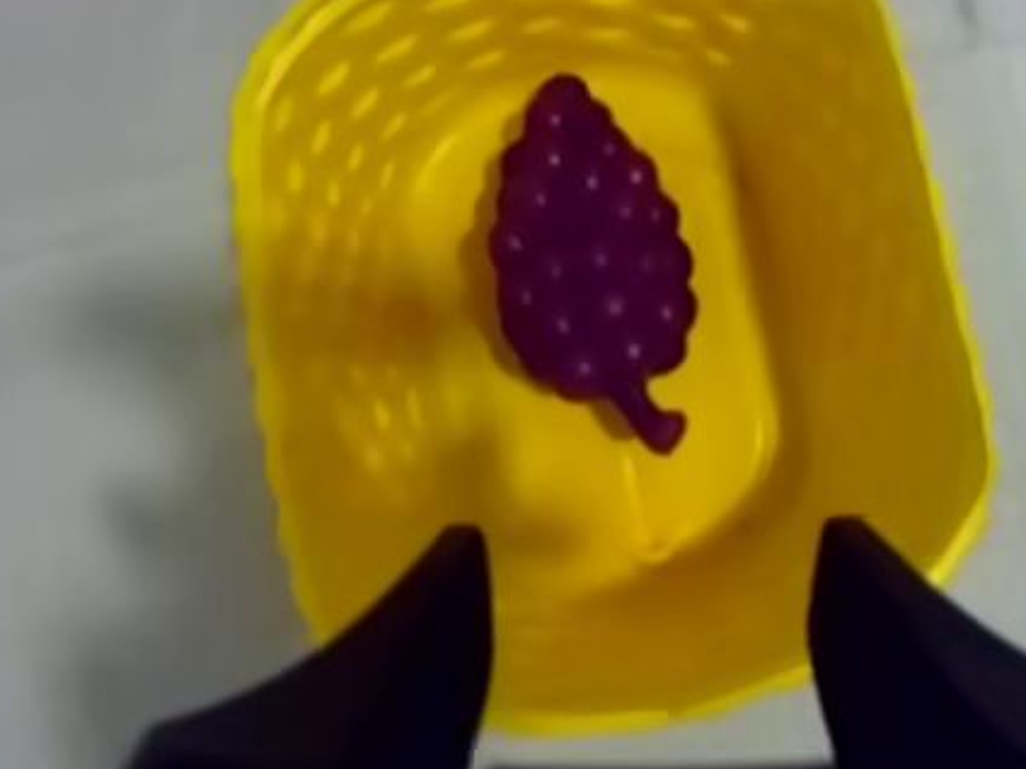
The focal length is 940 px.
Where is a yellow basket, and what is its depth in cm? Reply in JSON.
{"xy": [911, 383], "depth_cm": 26.8}
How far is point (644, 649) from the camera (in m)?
0.284
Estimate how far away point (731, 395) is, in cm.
34.9
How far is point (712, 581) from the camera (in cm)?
33.2
